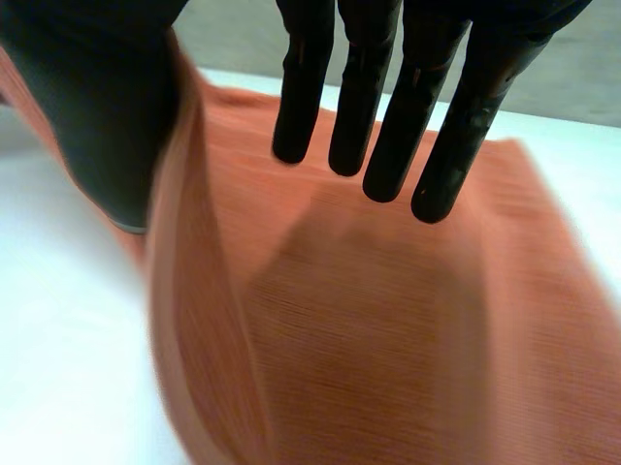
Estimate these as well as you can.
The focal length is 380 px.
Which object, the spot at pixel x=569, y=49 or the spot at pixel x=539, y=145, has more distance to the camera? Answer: spot at pixel x=569, y=49
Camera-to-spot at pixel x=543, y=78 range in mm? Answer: 577
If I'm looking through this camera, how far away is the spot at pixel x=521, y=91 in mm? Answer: 593
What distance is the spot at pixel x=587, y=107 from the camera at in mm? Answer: 576
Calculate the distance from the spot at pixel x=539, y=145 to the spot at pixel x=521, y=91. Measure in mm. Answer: 236
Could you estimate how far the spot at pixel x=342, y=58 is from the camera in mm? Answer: 652
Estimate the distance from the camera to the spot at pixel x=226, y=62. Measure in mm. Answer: 720
